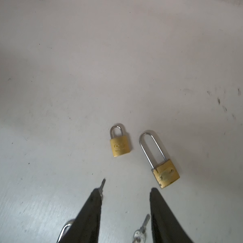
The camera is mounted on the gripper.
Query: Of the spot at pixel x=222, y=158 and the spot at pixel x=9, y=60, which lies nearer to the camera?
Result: The spot at pixel x=222, y=158.
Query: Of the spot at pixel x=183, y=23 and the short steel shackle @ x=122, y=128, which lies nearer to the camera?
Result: The short steel shackle @ x=122, y=128.
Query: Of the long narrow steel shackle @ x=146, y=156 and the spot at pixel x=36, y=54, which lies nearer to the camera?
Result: The long narrow steel shackle @ x=146, y=156.
